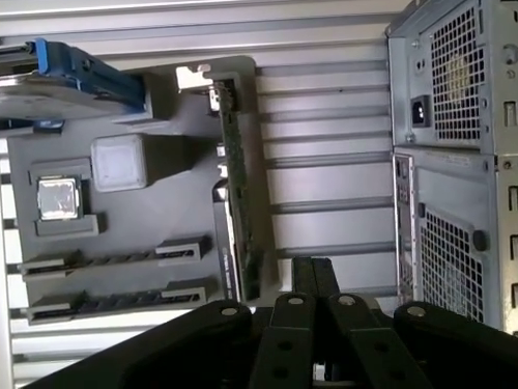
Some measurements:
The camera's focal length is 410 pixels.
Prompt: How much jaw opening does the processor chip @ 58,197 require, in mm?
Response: about 35 millimetres

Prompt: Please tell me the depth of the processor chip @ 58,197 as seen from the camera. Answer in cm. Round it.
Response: about 34 centimetres

